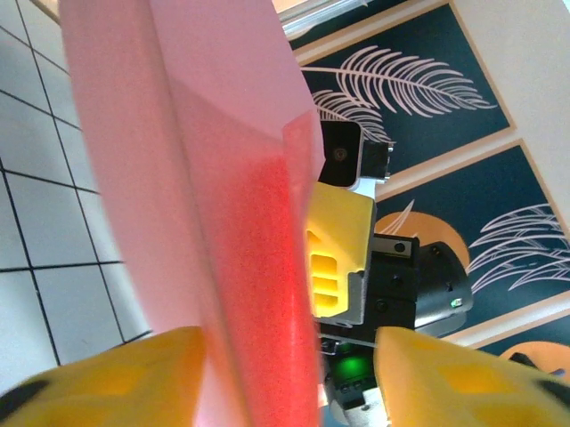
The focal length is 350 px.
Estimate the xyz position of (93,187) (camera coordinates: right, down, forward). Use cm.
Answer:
(-25.7, -3.8, 47.3)

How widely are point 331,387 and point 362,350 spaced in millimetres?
36

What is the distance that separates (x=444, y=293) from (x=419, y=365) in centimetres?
19.9

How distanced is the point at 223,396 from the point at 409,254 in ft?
0.463

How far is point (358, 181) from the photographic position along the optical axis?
21.5cm

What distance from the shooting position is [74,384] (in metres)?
0.064

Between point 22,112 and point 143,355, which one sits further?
point 22,112

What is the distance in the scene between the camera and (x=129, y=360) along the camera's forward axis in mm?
72

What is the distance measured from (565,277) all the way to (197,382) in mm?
850

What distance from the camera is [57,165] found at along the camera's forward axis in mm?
417

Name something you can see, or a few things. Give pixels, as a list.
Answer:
- paper [223,222]

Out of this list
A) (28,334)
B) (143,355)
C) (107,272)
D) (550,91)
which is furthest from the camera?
(550,91)

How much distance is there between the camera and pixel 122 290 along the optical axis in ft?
1.472

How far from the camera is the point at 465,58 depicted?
2.475 feet

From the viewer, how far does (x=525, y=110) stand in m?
0.718

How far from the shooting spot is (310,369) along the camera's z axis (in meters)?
0.097

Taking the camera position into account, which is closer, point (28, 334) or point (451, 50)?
point (28, 334)

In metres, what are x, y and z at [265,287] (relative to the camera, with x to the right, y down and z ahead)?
(-0.005, 0.020, 0.098)
